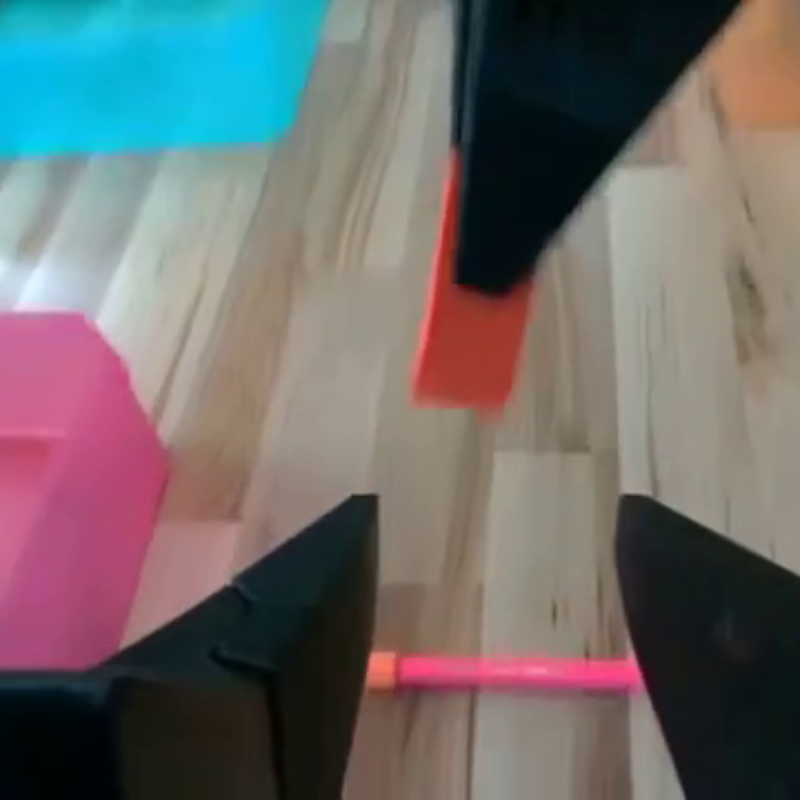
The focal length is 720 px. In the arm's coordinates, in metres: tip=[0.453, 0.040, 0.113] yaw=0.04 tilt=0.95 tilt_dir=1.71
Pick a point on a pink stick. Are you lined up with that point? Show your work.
Pink stick: at (423, 670)
Where the gripper would land if lowered vertically: (541, 707)
Gap right in the image ≈ -0.035 m
Gap up in the image ≈ 0.010 m
Image right, in the arm's axes = (cos(yaw), sin(yaw)) = (cos(0.04), sin(0.04)) = (0.999, 0.040)
Image up, in the arm's axes = (-sin(yaw), cos(yaw)) = (-0.040, 0.999)
Move = gap right × image right + gap up × image up = -0.035 × (0.999, 0.040) + 0.010 × (-0.040, 0.999) = (-0.035, 0.009) m
Target = tip + move = (0.453, 0.040) + (-0.035, 0.009) = (0.418, 0.049) m
Distance to move = √((-0.035)² + 0.009²) = 0.036 m
Lined up (within 0.02 m)? 0.036 ≥ 0.02, so no
